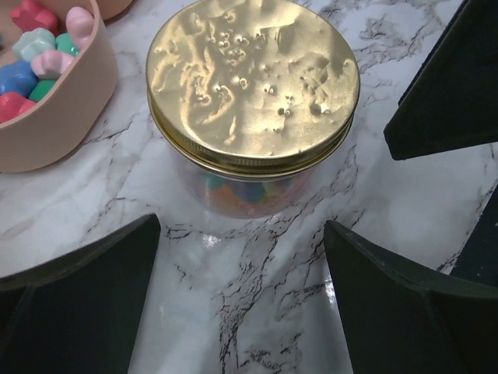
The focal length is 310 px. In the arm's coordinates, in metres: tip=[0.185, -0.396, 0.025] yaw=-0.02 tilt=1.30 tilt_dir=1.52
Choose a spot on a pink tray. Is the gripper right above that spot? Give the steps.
Pink tray: pixel (78, 118)
Spot straight below the gripper: (236, 234)
Offset right in the picture ≈ -0.081 m
Offset up in the picture ≈ 0.050 m
Picture right, in the arm's axes = (cos(yaw), sin(yaw)) = (cos(-0.02), sin(-0.02)) = (1.000, -0.020)
Picture up, in the arm's axes = (-sin(yaw), cos(yaw)) = (0.020, 1.000)
Move = offset right × picture right + offset up × picture up = -0.081 × (1.000, -0.020) + 0.050 × (0.020, 1.000) = (-0.080, 0.052) m
Target = tip + move = (0.185, -0.396) + (-0.080, 0.052) = (0.105, -0.344) m
Distance to move = √((-0.080)² + 0.052²) = 0.095 m
Lined up (within 0.02 m)? 0.095 ≥ 0.02, so no
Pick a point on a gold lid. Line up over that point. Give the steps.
Gold lid: pixel (253, 85)
Spot straight below the gripper: (236, 234)
Offset right in the picture ≈ 0.001 m
Offset up in the picture ≈ 0.038 m
Picture right, in the arm's axes = (cos(yaw), sin(yaw)) = (cos(-0.02), sin(-0.02)) = (1.000, -0.020)
Picture up, in the arm's axes = (-sin(yaw), cos(yaw)) = (0.020, 1.000)
Move = offset right × picture right + offset up × picture up = 0.001 × (1.000, -0.020) + 0.038 × (0.020, 1.000) = (0.002, 0.038) m
Target = tip + move = (0.185, -0.396) + (0.002, 0.038) = (0.187, -0.358) m
Distance to move = √(0.002² + 0.038²) = 0.038 m
Lined up before the move (within 0.02 m)? 0.038 ≥ 0.02, so no
